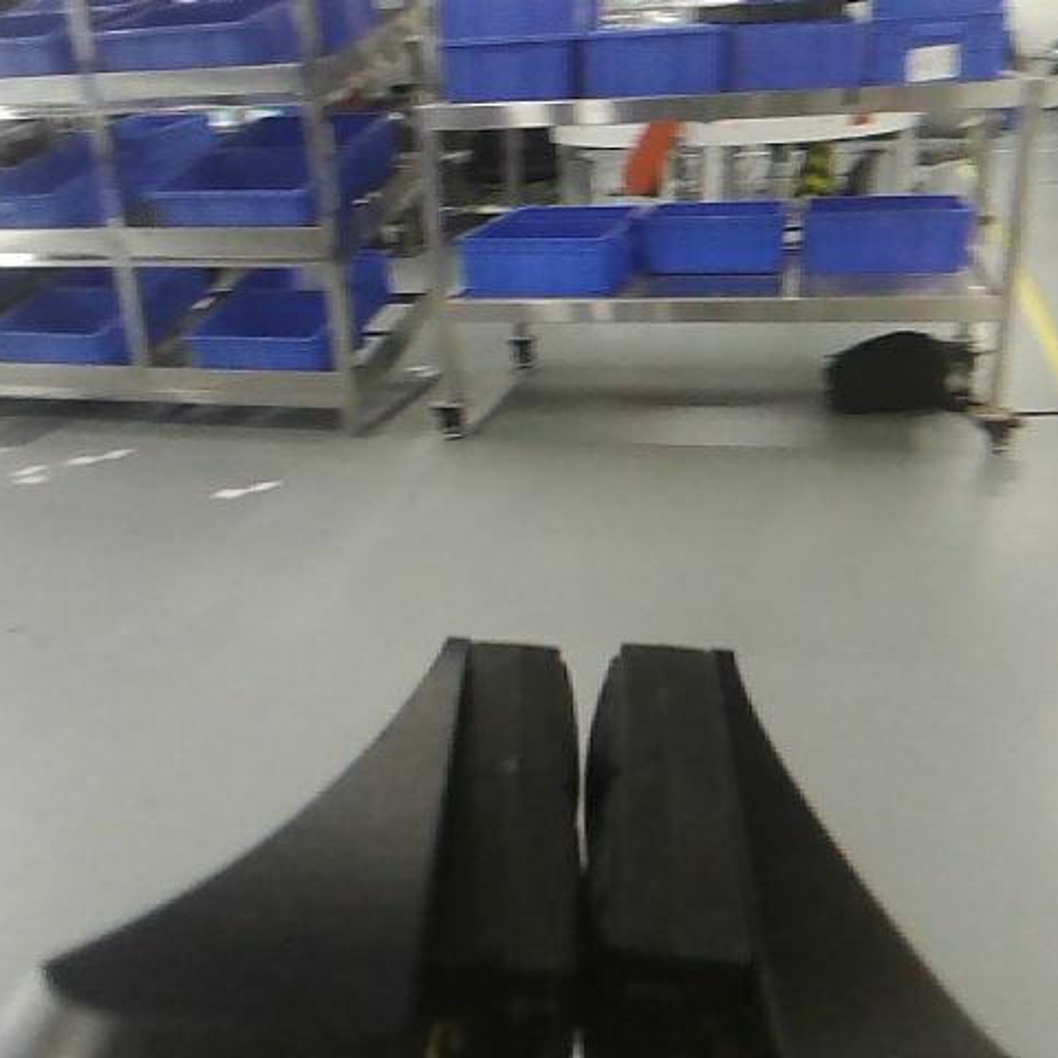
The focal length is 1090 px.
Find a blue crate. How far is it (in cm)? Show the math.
Position in the image: (876, 232)
Endpoints: (805, 235), (973, 235)
Apparent size = 973 - 805 = 168 px
True size ≈ 42.7 cm
Distance from the camera = focal length * true size / apparent size = 1090 * 42.7 / 168 = 277.0 cm
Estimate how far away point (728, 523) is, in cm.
238.3
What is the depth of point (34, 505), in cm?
280.5
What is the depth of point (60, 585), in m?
2.35
